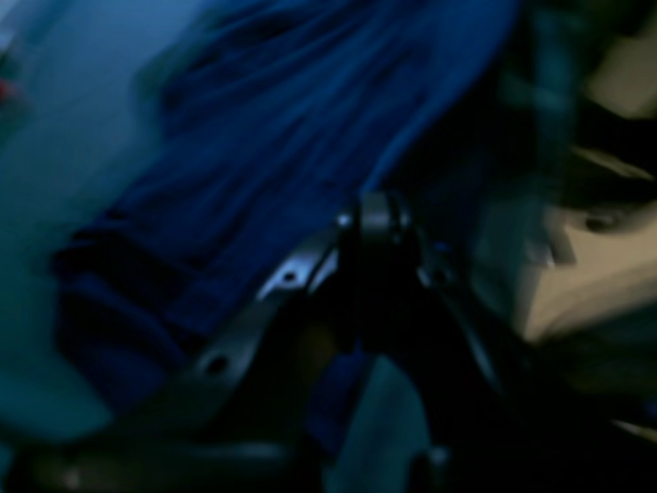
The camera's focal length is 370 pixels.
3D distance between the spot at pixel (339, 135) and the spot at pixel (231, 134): 0.109m
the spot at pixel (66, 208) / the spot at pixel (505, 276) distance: 0.423m
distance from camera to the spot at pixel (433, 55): 0.377m
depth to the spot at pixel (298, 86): 0.391m
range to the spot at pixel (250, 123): 0.386m
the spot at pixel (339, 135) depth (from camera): 0.362m
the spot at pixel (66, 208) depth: 0.398m
